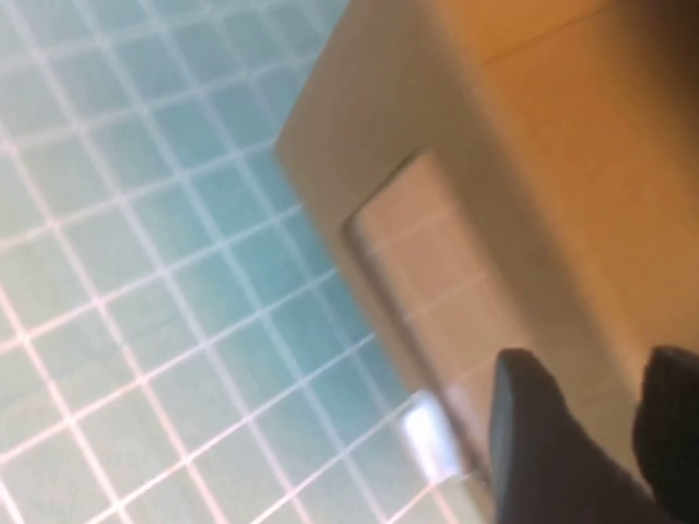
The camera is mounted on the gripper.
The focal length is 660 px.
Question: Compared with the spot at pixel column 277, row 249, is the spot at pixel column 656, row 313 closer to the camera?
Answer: yep

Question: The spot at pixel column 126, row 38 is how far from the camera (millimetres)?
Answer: 436 millimeters

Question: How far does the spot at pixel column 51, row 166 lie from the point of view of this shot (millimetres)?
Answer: 384 millimeters

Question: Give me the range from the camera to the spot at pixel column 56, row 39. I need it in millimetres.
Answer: 414 millimeters

